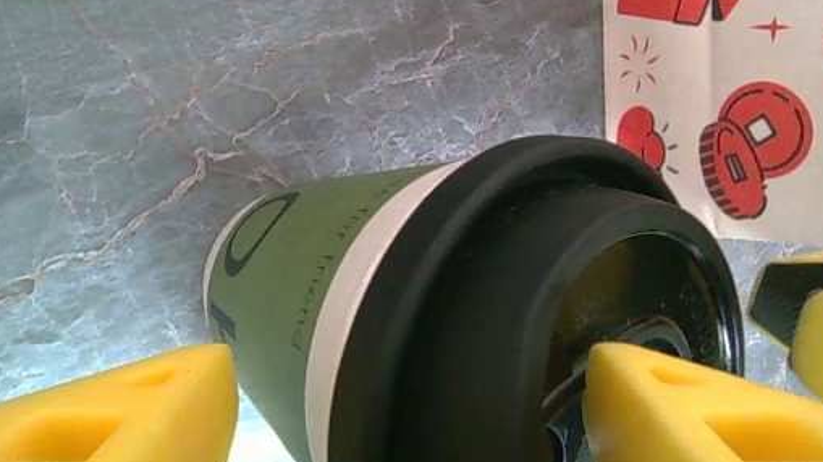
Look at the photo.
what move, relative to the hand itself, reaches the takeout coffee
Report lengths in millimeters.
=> Go 1 millimeter right, 9 millimeters up and 3 millimeters forward.
